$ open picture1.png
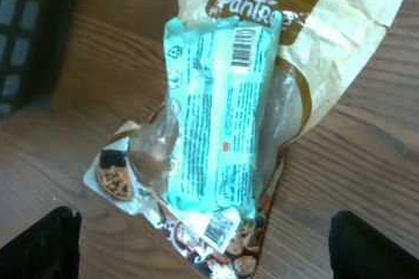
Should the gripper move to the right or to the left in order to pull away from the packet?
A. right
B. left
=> B. left
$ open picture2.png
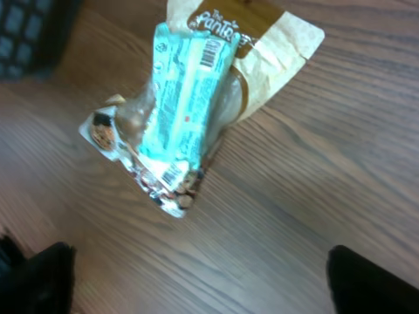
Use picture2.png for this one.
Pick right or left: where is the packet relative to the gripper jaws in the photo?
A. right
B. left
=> A. right
